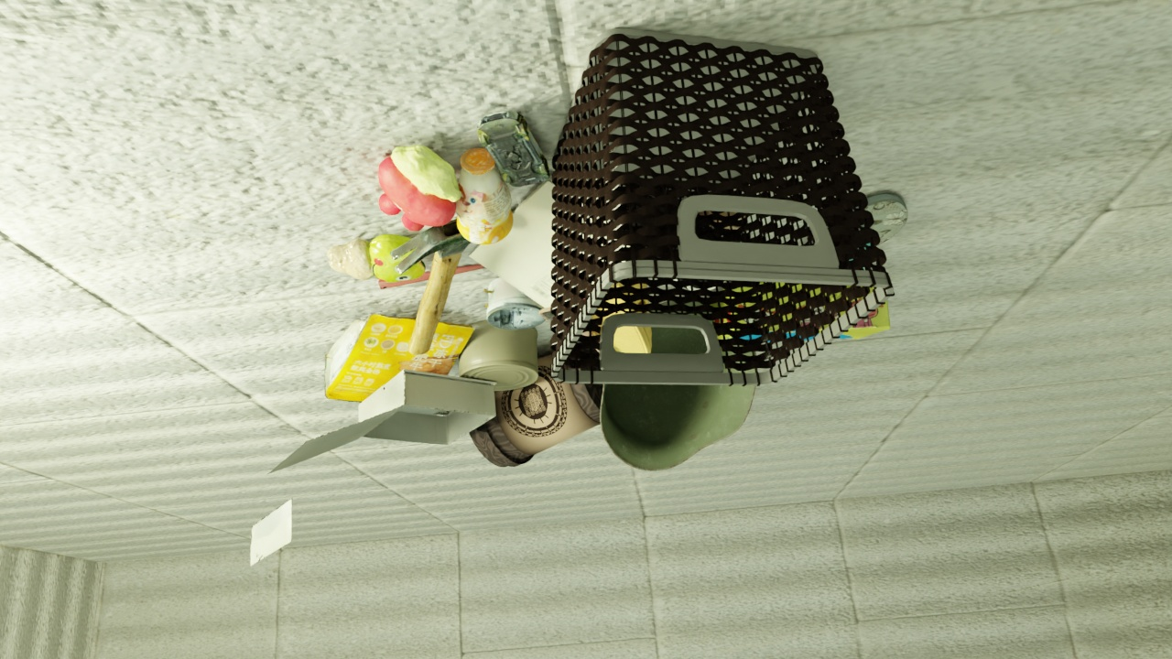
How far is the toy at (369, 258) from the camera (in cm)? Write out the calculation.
Opposite edges: (327, 253), (425, 270)
Physical size ~ 12.2 cm
Size in pixels = sqrt((425 - 327)**2 + (270 - 253)**2) = 99 px
Focal length ~ 840 px
Distance from the camera = focal length * physical size / size in pixels = 840 * 12.2 / 99 = 103.5 cm
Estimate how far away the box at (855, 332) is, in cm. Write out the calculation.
Opposite edges: (786, 286), (887, 302)
Physical size ~ 14.2 cm
Size in pixels = sqrt((887 - 786)**2 + (302 - 286)**2) = 102 px
Distance from the camera = focal length * physical size / size in pixels = 840 * 14.2 / 102 = 116.9 cm
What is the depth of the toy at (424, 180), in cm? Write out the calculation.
Opposite edges: (380, 185), (458, 186)
Physical size ~ 8.2 cm
Size in pixels = sqrt((458 - 380)**2 + (186 - 185)**2) = 78 px
Distance from the camera = focal length * physical size / size in pixels = 840 * 8.2 / 78 = 88.3 cm
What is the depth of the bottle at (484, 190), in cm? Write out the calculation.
Opposite edges: (479, 147), (486, 244)
Physical size ~ 10.5 cm
Size in pixels = sqrt((486 - 479)**2 + (244 - 147)**2) = 97 px
Distance from the camera = focal length * physical size / size in pixels = 840 * 10.5 / 97 = 90.9 cm
